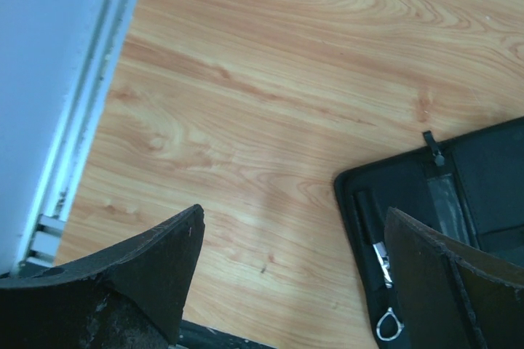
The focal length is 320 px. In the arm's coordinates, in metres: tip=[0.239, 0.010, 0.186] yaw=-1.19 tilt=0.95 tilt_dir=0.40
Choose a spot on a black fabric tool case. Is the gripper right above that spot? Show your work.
Black fabric tool case: at (484, 185)
Going straight down, the gripper lands at: (296, 205)
Gap right in the image ~ 0.183 m
Gap up in the image ~ 0.023 m
Image right, in the arm's axes = (cos(yaw), sin(yaw)) = (cos(-1.19), sin(-1.19)) = (0.372, -0.928)
Image up, in the arm's axes = (-sin(yaw), cos(yaw)) = (0.928, 0.372)
Move = gap right * image right + gap up * image up = 0.183 * (0.372, -0.928) + 0.023 * (0.928, 0.372) = (0.089, -0.161) m
New position = tip + move = (0.239, 0.010) + (0.089, -0.161) = (0.328, -0.151) m
Length of the move = sqrt(0.089**2 + (-0.161)**2) = 0.184 m
Lined up (within 0.02 m)? 0.184 >= 0.02, so no
